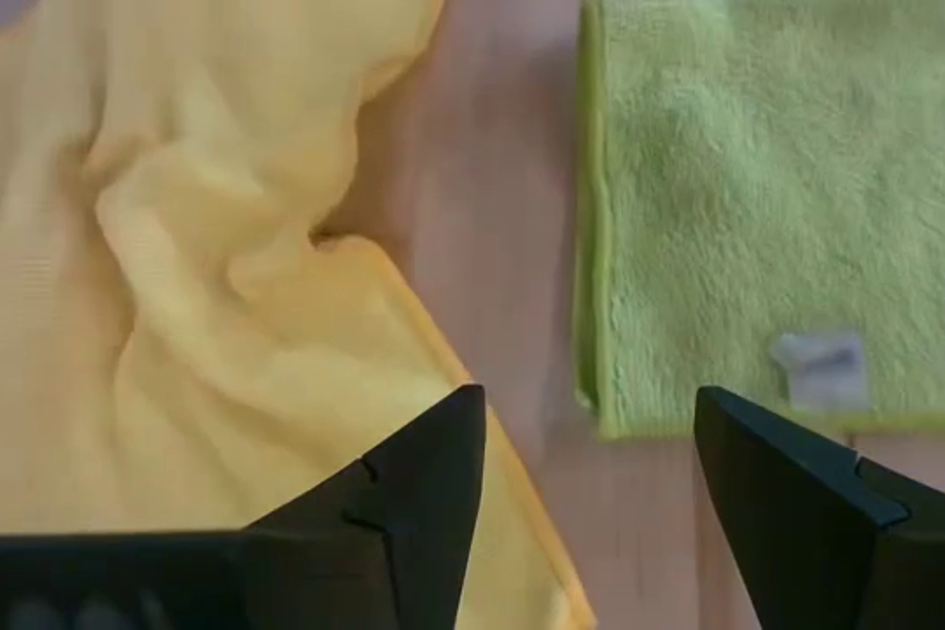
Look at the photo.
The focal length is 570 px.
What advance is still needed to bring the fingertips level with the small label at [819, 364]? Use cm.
Still 5.4cm.
